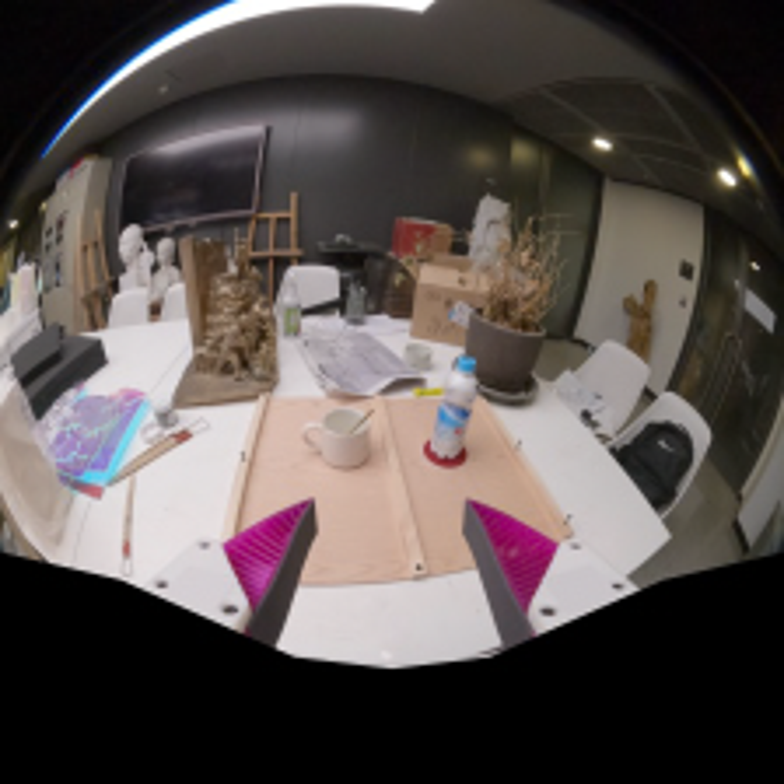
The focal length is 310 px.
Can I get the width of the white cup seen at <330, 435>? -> 0.104 m
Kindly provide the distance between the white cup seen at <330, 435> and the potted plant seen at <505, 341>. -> 0.493 m
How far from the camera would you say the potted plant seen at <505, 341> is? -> 0.731 m
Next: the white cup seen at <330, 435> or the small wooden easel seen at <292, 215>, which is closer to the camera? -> the white cup
